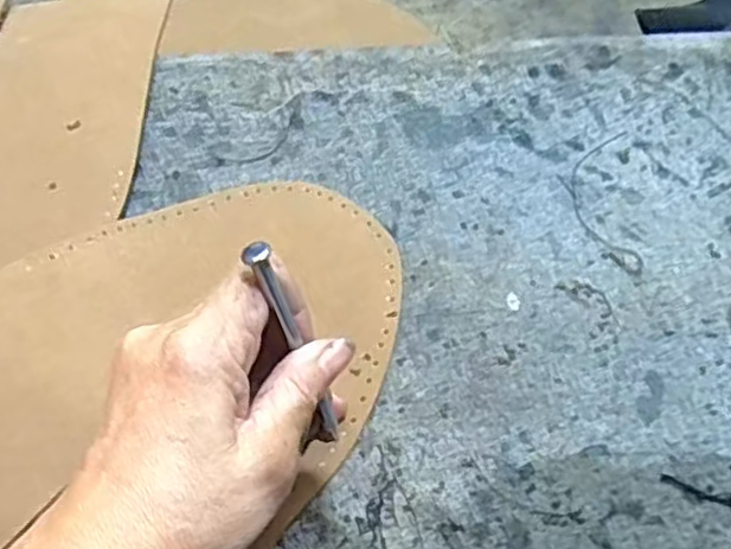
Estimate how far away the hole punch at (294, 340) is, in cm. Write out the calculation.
Edge pixels: (252, 242), (332, 442)
Physical size ≈ 7.2 cm
Size in the image = √((332 - 252)² + (442 - 242)²) = 215 px
Focal length ≈ 790 px
Depth = focal length · physical size / size in the image = 790 · 7.2 / 215 = 26.5 cm
